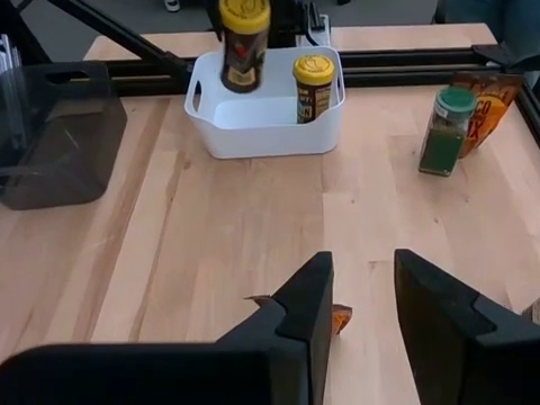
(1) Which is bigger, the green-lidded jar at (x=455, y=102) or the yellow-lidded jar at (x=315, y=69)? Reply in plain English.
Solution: Larger one: the green-lidded jar.
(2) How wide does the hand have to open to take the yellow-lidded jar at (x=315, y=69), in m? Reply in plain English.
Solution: Something like 0.041 meters.
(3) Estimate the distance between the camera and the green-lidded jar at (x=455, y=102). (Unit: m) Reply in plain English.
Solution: Its depth is about 0.397 meters.
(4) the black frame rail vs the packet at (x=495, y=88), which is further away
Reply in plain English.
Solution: The black frame rail is the farther one.
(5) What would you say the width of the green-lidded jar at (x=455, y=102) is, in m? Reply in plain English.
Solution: Around 0.042 meters, I'd say.
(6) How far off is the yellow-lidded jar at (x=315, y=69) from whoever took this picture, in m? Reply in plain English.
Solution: The yellow-lidded jar at (x=315, y=69) sits about 0.429 meters away.
